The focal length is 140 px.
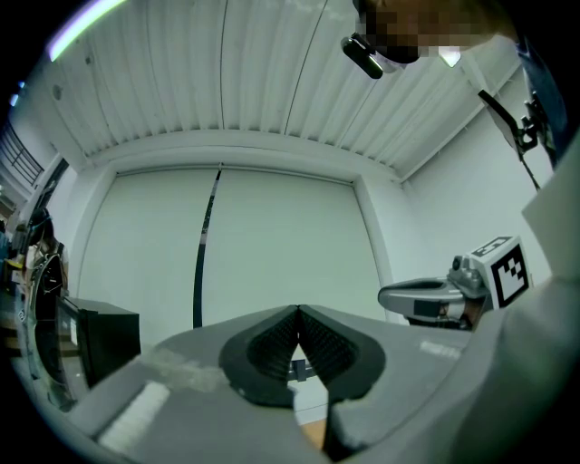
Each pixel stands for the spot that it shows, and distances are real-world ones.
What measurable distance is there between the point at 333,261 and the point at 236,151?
5.093 feet

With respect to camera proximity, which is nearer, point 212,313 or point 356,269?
point 212,313

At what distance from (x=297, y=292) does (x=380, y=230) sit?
110.1 centimetres

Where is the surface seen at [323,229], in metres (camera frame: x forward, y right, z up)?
(1.413, 0.317, 0.042)

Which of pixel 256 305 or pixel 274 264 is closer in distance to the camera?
pixel 256 305

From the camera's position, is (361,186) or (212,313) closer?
(212,313)

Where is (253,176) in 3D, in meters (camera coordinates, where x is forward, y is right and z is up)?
(1.491, -0.474, 0.674)

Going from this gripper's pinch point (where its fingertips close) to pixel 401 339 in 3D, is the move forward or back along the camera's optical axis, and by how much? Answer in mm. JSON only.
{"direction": "back", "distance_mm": 62}

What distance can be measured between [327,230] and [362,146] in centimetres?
131.2

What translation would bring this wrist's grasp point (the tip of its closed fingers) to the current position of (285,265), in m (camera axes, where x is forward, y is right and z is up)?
(1.084, -0.078, -0.226)

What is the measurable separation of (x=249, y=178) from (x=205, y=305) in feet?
4.495

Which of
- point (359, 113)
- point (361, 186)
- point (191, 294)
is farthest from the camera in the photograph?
point (361, 186)

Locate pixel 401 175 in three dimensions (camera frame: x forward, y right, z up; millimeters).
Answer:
(1828, 1784, 976)

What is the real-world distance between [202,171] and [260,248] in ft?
3.891

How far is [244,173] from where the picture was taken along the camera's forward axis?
147.8 centimetres

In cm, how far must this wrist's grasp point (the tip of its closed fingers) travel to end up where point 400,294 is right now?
12.8

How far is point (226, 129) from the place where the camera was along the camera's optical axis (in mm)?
1274

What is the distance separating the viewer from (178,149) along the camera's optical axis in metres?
1.130

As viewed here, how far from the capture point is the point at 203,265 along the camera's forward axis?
104.0cm

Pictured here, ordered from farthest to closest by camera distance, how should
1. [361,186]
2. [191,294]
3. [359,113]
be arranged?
1. [361,186]
2. [359,113]
3. [191,294]

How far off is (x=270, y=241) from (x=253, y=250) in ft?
0.582

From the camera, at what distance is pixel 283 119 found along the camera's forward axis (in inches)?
48.82

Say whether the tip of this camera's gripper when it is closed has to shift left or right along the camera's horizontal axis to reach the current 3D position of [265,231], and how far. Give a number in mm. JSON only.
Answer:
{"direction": "left", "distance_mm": 271}

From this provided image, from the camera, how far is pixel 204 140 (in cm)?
120.8

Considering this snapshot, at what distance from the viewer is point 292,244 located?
128.0 cm

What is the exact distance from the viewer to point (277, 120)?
1.259 m

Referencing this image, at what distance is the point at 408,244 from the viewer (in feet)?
4.624
